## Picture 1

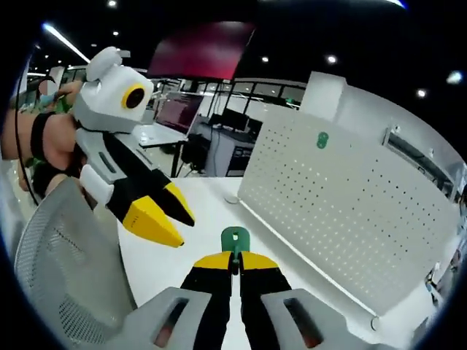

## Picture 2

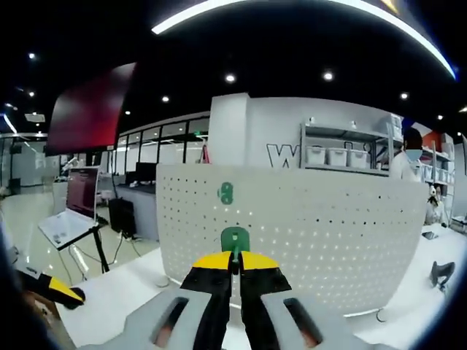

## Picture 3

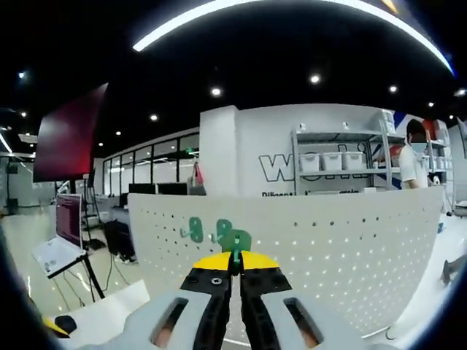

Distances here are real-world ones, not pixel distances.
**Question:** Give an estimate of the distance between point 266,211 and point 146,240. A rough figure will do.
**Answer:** Approx. 11 in.

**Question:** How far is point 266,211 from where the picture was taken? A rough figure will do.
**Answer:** Approx. 8 in.

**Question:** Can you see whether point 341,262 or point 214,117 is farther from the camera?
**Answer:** Point 214,117.

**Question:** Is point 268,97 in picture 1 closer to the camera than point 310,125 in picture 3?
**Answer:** No.

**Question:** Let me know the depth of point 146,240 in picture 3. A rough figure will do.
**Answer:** Approx. 11 in.

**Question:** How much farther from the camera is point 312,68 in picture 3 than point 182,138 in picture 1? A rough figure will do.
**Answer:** 43 in.

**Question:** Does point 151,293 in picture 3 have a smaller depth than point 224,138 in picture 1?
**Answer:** Yes.

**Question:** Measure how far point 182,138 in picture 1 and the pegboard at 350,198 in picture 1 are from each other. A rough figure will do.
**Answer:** Approx. 28 in.

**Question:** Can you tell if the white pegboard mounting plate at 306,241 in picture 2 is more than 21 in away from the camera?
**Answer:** No.

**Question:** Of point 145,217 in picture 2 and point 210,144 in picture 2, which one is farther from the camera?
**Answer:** Point 210,144 in picture 2.

